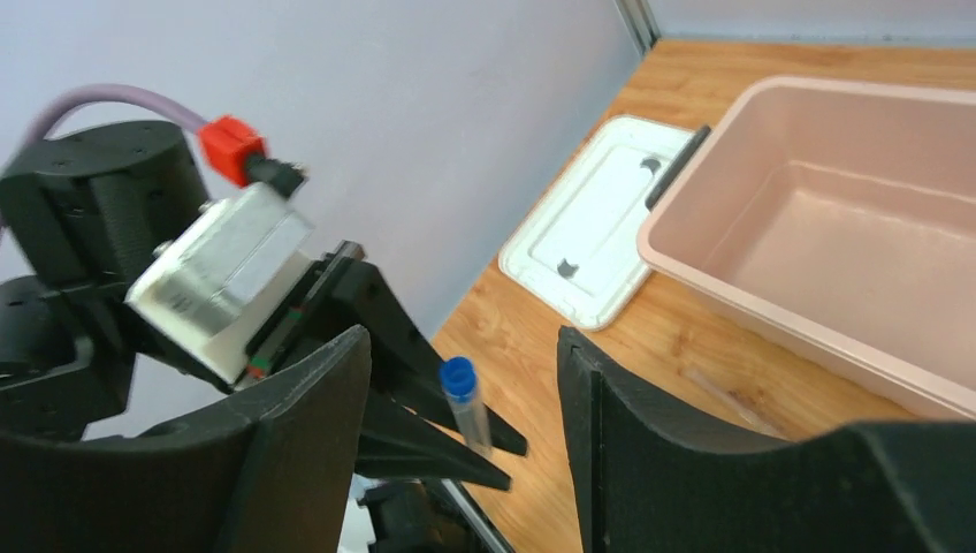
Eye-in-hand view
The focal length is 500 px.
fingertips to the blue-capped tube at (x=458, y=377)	43 millimetres.
